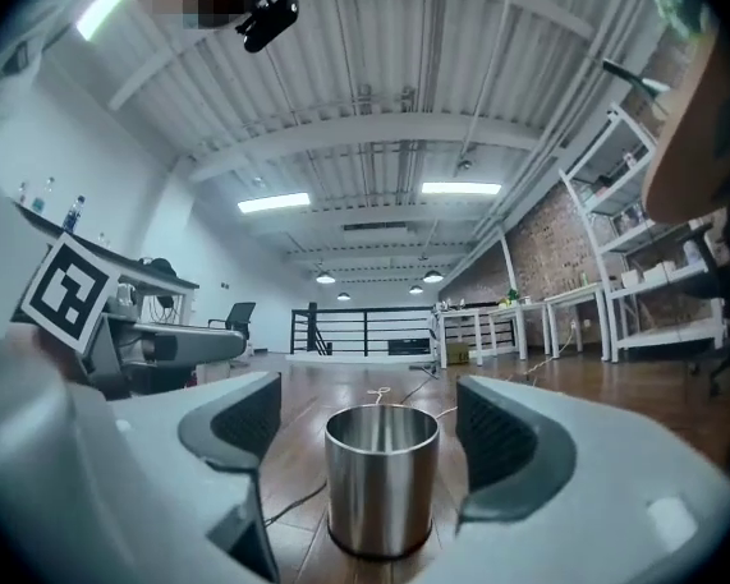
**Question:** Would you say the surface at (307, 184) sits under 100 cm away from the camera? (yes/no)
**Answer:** no

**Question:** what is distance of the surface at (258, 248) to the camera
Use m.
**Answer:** about 4.368 m

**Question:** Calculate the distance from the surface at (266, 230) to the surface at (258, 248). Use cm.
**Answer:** about 78.4 cm

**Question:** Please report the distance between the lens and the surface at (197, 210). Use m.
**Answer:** about 2.568 m

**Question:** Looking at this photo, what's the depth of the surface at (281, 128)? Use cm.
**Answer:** about 188.5 cm

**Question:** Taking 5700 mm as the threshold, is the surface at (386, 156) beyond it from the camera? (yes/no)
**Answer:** no

